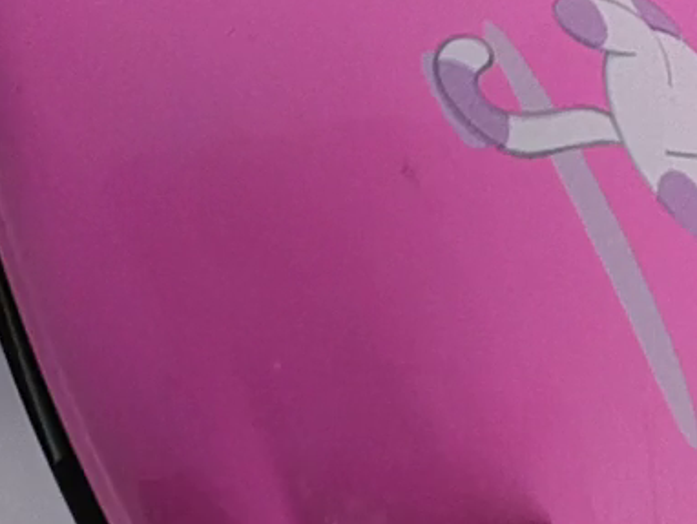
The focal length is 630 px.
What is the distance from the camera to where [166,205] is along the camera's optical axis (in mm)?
88

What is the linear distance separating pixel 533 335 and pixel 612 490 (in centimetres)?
3.3

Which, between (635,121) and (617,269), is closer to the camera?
(617,269)

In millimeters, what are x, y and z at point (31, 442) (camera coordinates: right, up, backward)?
(-154, -89, -270)

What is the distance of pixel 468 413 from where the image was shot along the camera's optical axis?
94 millimetres

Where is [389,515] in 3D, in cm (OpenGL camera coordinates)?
(0.6, -3.6, -8.5)

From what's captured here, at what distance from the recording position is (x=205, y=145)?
0.094 m

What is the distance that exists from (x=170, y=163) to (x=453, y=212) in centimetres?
4.8

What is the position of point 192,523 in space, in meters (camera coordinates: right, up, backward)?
(-0.021, -0.035, -0.077)

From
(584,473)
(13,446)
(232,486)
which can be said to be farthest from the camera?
(13,446)

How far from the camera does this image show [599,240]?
12.0 cm

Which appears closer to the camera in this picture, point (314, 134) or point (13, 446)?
point (314, 134)

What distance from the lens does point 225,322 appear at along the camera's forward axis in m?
0.086

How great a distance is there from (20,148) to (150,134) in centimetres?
2.1

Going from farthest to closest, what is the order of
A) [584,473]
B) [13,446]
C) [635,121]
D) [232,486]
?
[13,446], [635,121], [584,473], [232,486]

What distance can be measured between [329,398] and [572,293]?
0.053m

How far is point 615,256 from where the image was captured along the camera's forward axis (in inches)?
4.75

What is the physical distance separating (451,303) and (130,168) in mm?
54

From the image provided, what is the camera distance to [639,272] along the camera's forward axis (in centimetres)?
12.3

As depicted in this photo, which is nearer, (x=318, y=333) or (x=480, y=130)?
(x=318, y=333)

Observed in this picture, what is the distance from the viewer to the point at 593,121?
13.3 cm

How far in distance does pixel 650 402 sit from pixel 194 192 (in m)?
0.094

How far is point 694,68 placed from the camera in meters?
0.165
